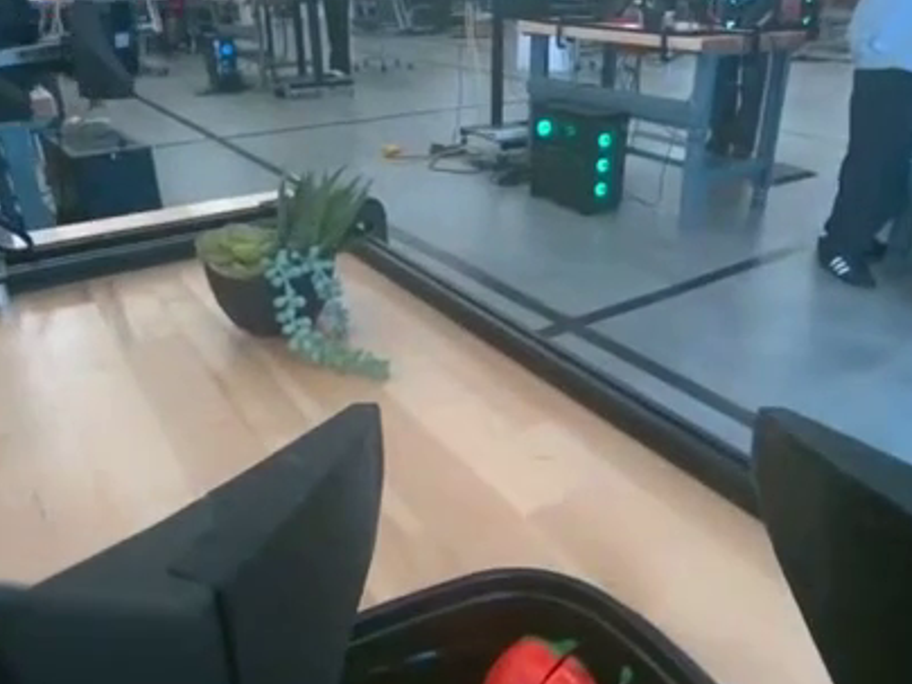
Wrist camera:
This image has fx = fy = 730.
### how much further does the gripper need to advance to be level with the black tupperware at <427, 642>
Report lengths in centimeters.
12.1cm

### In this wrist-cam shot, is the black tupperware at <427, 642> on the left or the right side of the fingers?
left

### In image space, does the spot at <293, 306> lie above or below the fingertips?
above

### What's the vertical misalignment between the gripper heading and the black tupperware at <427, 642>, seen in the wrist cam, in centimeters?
down by 15.2cm

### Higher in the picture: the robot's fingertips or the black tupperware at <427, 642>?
the robot's fingertips

